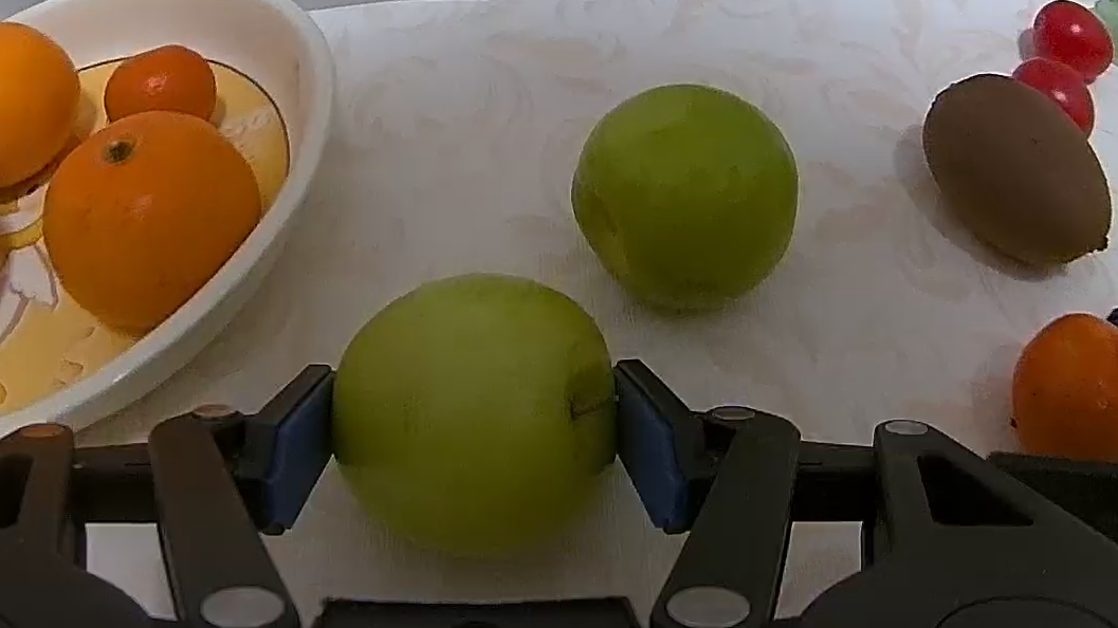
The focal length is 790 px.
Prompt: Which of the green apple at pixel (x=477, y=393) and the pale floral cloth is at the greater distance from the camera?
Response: The pale floral cloth.

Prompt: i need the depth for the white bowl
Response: 258 mm.

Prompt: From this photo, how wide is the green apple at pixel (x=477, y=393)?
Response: 48 mm.

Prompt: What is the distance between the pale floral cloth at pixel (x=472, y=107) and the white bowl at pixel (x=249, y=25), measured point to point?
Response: 82 mm.

